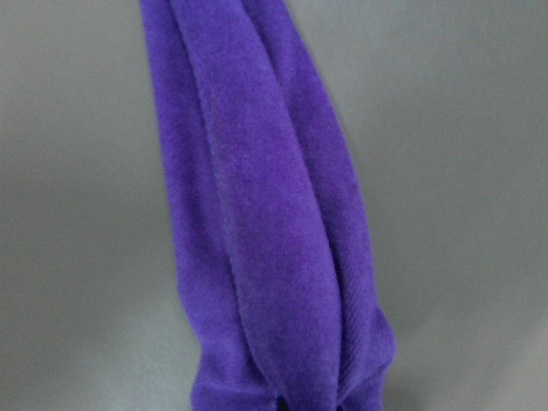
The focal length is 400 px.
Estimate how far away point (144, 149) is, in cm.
15.9
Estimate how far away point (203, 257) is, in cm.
15.0
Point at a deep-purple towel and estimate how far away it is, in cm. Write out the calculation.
Location: (252, 324)
Edge pixels: (171, 216), (360, 192)
Span in pixels = √((360 − 171)² + (216 − 192)²) = 191 px
Physical span ≈ 7.3 cm
Distance from the camera = focal length × physical span ÷ span in pixels = 400 × 7.3 ÷ 191 = 15.3 cm
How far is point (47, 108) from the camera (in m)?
0.157
